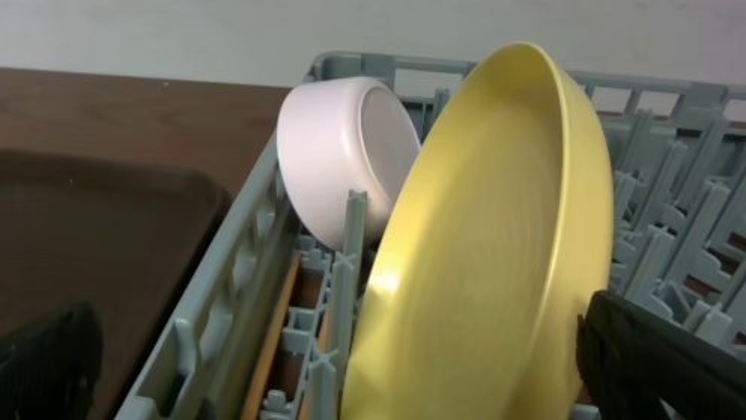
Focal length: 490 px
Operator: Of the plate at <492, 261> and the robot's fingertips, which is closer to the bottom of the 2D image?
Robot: The robot's fingertips are nearer the bottom of the 2D image than the plate at <492, 261>.
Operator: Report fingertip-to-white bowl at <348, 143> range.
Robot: I estimate 190mm.
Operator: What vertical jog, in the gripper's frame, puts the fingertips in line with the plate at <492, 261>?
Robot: Go 53mm down.
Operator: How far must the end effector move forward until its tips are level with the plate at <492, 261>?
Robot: Around 98mm forward.
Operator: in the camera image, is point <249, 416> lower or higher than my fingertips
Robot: Point <249, 416> is lower in the camera image.
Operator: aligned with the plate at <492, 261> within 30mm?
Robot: Nope.
